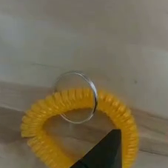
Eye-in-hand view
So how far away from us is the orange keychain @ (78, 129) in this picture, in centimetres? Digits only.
12.1
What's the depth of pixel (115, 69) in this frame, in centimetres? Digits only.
11.8
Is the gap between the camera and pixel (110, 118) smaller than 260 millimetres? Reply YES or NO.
YES
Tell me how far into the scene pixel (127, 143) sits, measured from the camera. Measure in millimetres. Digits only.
112
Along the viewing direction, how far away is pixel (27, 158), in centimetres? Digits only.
13.0
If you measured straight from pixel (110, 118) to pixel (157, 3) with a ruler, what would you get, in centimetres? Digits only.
5.9
